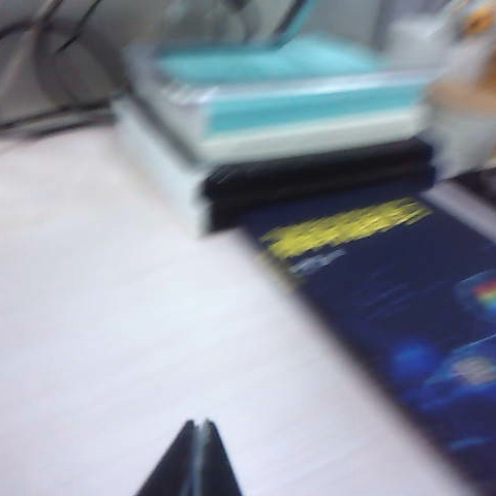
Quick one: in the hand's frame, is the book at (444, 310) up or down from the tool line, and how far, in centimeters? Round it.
down: 11 centimeters
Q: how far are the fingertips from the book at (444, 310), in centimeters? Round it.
approx. 26 centimeters
